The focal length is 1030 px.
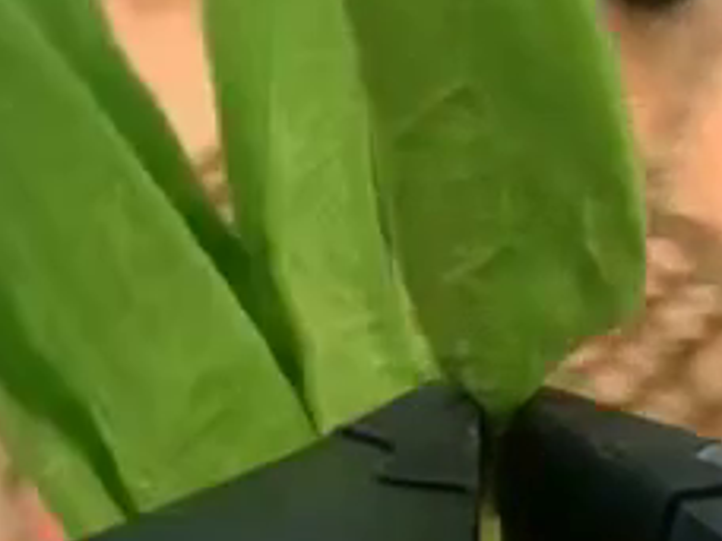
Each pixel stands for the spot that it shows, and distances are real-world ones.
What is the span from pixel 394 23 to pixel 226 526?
52mm

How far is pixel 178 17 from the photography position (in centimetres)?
61.0

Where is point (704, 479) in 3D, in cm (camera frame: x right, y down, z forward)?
(2.4, 1.5, 7.1)

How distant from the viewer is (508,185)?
0.320 ft

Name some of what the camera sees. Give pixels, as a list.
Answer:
- leaves [394, 93]

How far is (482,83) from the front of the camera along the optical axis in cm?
9.6

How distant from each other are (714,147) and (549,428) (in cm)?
54.4

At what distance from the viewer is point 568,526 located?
0.084 metres

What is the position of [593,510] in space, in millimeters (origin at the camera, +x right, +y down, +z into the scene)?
(18, 19, 79)

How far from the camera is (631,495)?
73mm

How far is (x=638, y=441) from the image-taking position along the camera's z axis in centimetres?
8.1

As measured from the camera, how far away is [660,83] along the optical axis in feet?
2.010

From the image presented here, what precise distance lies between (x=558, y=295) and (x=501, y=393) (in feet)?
0.036

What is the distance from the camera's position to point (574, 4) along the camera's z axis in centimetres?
9.4
